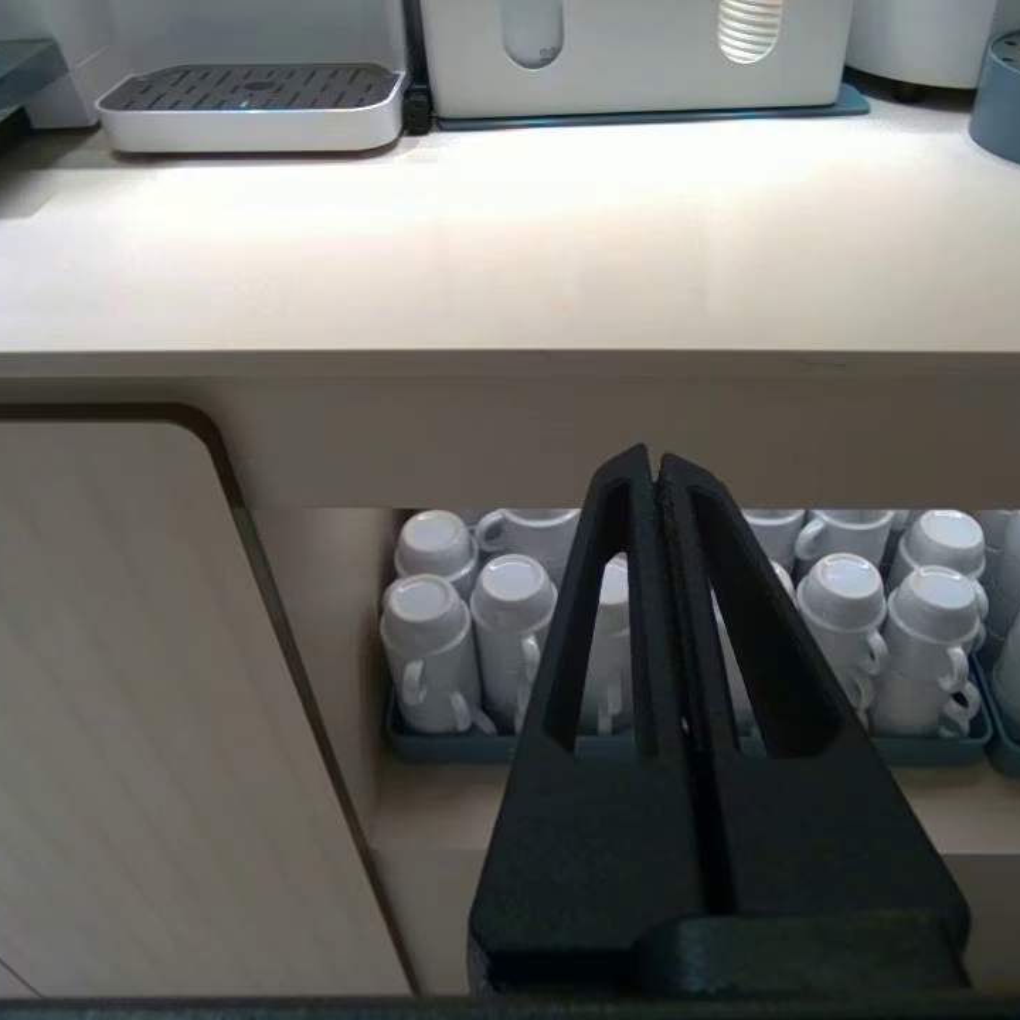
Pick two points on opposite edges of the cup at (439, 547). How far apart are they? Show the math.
Real span ~ 7.0 cm
Opposite edges: (400, 534), (476, 561)
Span in the image = sqrt((476 - 400)**2 + (561 - 534)**2) = 81 px
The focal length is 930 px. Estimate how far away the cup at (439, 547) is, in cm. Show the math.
Depth = focal length * real span / span in the image = 930 * 7.0 / 81 = 80.4 cm
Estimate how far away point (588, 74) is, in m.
0.613
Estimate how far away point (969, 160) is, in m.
0.580
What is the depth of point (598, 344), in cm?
42.6
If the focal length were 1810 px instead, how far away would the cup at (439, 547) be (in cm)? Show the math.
Depth = focal length * real span / span in the image = 1810 * 7.0 / 81 = 156.4 cm
